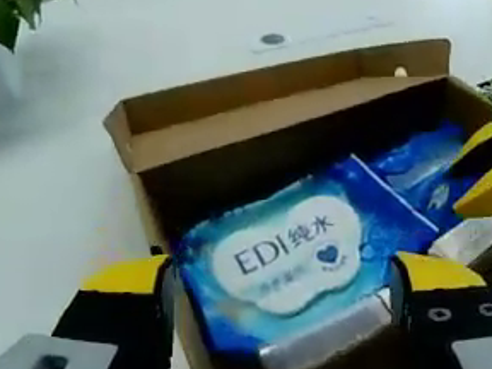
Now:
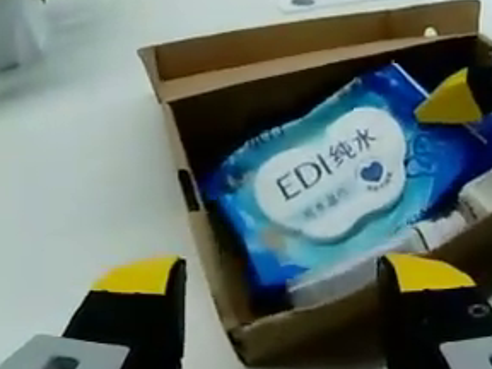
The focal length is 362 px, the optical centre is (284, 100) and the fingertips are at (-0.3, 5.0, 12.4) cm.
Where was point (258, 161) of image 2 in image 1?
[218, 236]
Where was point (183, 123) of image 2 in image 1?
[153, 193]
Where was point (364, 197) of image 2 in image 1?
[319, 276]
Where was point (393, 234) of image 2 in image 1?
[349, 306]
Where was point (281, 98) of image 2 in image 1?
[248, 163]
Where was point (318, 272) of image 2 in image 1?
[276, 341]
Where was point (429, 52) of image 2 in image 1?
[403, 101]
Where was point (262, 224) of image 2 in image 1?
[218, 295]
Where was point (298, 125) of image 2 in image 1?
[260, 205]
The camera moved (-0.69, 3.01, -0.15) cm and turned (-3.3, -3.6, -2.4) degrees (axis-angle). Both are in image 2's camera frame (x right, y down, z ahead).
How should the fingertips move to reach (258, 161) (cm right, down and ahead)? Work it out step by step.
Match in image 1: (218, 236)
Lens distortion: too large to triangulate
Estimated depth ≈ 23.9 cm
Right of the camera = (x − centre x) × depth / focal length = (258 − 284) × 23.9 / 362 = -1.7 cm
Down from the camera = (y − centre y) × depth / focal length = (161 − 100) × 23.9 / 362 = 4.0 cm
Offset = (right, down, depth) − fingertips = (-1.7, 4.0, 23.9) − (-0.3, 5.0, 12.4) = (-1.4, -1.0, 11.5) cm
If I closed now, would that point be between the fingertips? no
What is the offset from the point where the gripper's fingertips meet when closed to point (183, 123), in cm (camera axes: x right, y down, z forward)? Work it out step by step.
Match in image 1: (153, 193)
Lens distortion: too large to triangulate
Estimated depth ≈ 23.5 cm
Right of the camera ≈ -6.8 cm
Down from the camera ≈ 1.5 cm
Offset = (right, down, depth) − fingertips = (-6.8, 1.5, 23.5) − (-0.3, 5.0, 12.4) = (-6.5, -3.5, 11.1) cm
If I closed now, would that point be between the fingertips? no
